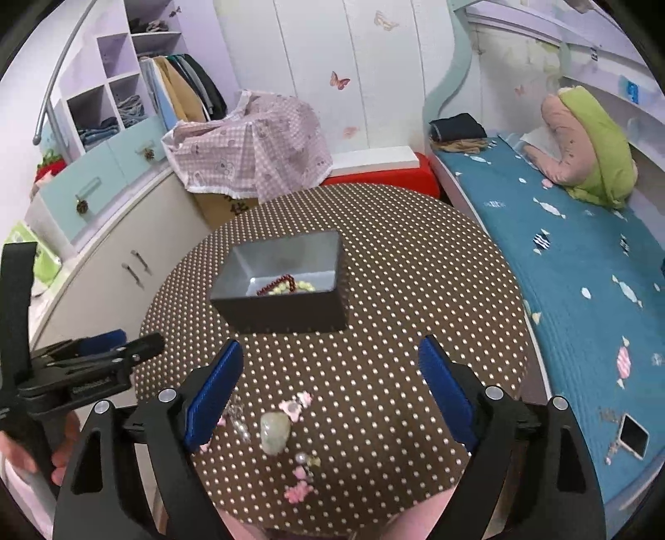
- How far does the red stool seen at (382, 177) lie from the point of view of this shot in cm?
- approximately 132.6 centimeters
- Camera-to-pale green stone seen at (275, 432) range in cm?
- approximately 19.9 centimeters
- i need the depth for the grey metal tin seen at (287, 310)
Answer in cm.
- approximately 25.2 centimeters
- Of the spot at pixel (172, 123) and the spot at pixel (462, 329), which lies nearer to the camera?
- the spot at pixel (462, 329)
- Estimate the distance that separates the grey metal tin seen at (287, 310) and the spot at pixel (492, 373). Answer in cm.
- approximately 21.4 centimeters
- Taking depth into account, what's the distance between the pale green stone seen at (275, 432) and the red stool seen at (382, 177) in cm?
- approximately 136.8 centimeters
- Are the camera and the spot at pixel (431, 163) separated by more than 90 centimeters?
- yep
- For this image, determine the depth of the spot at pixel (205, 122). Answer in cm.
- approximately 100.6 centimeters
